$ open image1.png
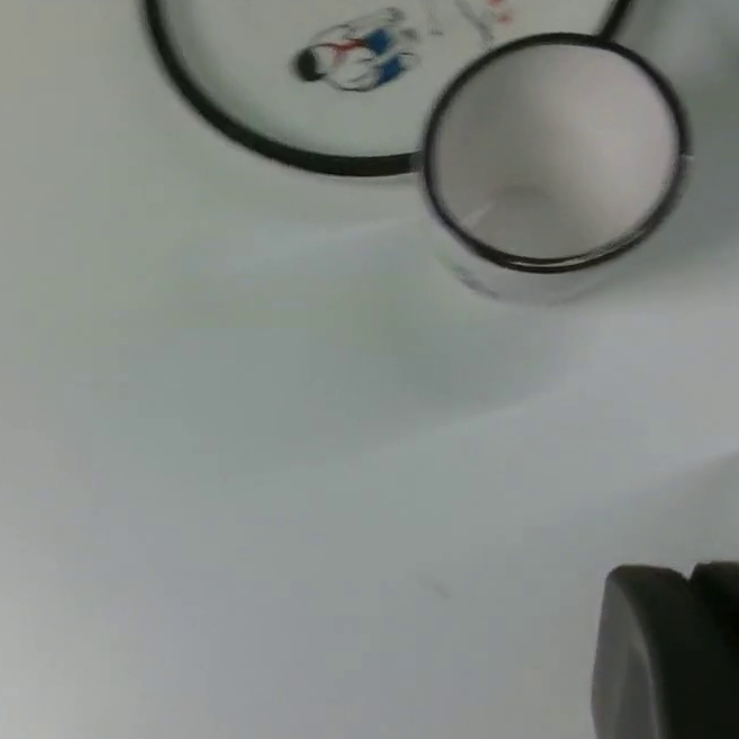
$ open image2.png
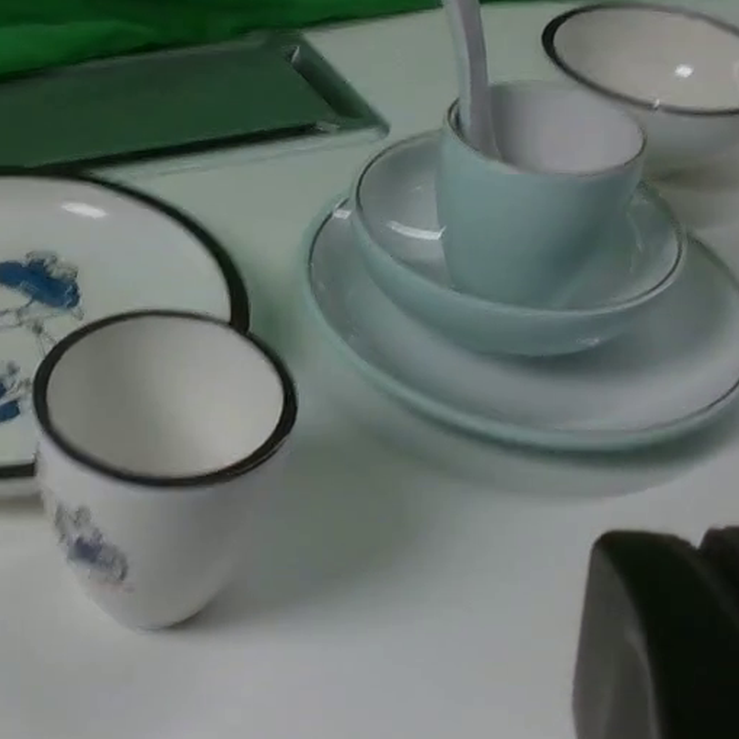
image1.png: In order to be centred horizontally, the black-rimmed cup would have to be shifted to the left.
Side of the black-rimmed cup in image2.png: left.
